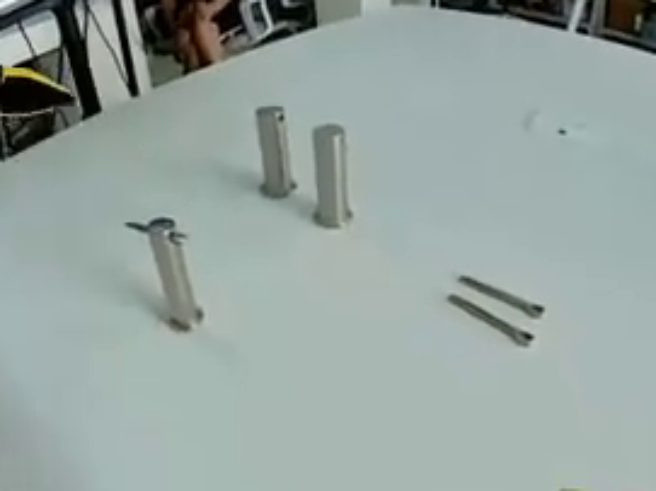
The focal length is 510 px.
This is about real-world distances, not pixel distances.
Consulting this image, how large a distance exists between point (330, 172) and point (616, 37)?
486.9cm

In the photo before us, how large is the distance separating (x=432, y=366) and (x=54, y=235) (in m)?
0.284

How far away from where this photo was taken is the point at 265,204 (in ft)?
1.199

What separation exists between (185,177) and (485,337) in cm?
27.0

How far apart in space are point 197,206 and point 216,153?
0.300 feet

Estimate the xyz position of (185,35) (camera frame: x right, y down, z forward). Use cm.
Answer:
(-58.7, -92.4, 203.4)

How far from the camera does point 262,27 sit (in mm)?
2453

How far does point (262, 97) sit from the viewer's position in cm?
56.0

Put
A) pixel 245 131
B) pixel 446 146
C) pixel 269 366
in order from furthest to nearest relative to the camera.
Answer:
pixel 245 131
pixel 446 146
pixel 269 366

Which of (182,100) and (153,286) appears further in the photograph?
(182,100)

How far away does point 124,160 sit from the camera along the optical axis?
0.444 m

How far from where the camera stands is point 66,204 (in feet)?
1.260

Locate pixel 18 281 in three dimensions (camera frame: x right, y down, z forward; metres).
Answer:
(-0.208, 0.023, 0.301)

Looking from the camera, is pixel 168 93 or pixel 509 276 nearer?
pixel 509 276

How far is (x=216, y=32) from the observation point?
82.79 inches

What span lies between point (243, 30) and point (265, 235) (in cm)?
223.8

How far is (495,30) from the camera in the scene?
85.2 centimetres

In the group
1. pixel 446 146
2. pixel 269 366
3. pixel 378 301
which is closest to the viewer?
pixel 269 366

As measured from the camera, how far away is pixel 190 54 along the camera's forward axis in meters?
2.071

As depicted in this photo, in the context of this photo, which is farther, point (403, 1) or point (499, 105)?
point (403, 1)

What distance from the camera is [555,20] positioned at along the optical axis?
4021 mm

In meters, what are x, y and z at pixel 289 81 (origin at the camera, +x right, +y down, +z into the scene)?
(-0.043, -0.202, 0.607)

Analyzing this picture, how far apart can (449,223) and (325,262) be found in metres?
0.091
